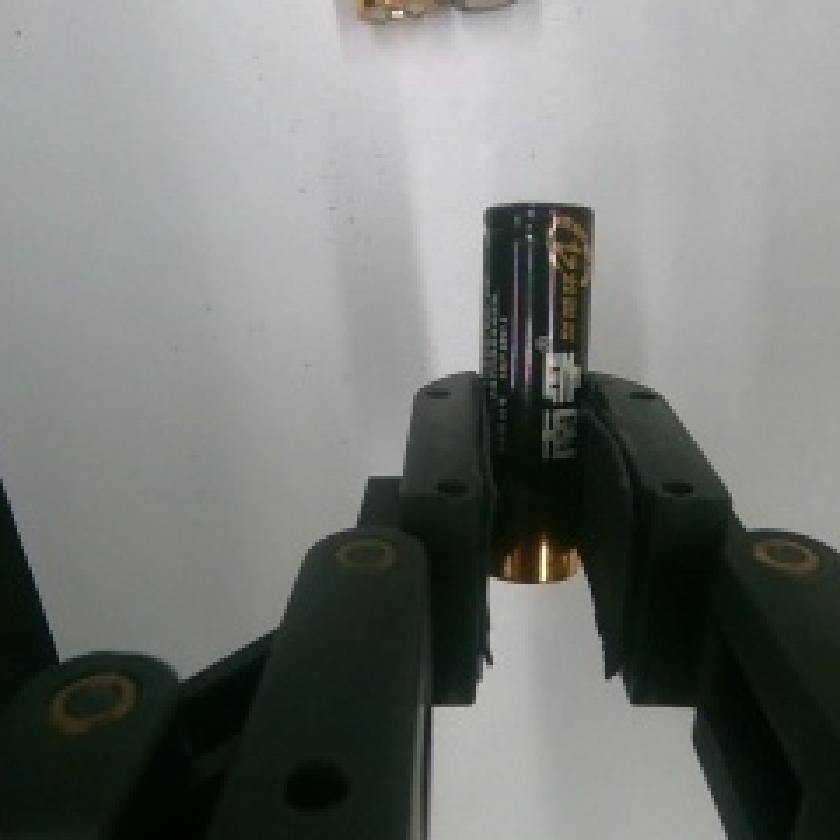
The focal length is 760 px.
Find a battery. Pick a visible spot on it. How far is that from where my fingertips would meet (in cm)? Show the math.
Where the fingertips would meet: pixel (531, 464), depth ~ 11.2 cm
Battery: pixel (540, 446), depth ~ 9.8 cm
Ahead = object depth - fingertip depth = 9.8 - 11.2 = -1.4 cm
Right of the fingertips ~ 0.0 cm
Down from the fingertips ~ -0.3 cm
Straight-line distance = sqrt(ahead**2 + right**2 + down**2) = sqrt((-1.4)**2 + 0.0**2 + (-0.3)**2) = 1.4 cm
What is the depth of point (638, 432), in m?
0.091
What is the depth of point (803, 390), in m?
0.160
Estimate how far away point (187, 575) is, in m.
0.169
